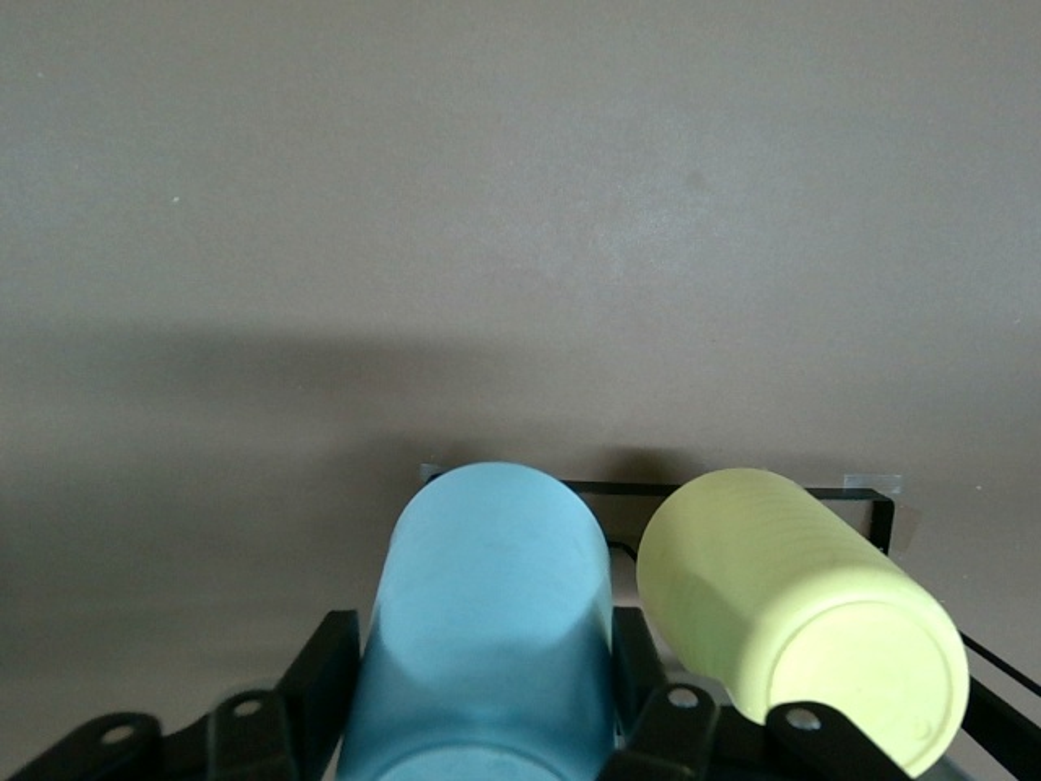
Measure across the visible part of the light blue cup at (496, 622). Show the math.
True span ≈ 5.5 cm
Endpoints: (373, 622), (609, 622)
Span in the image = 609 - 373 = 236 px
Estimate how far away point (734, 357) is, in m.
0.301
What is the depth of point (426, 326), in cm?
28.5
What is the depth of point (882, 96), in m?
0.284
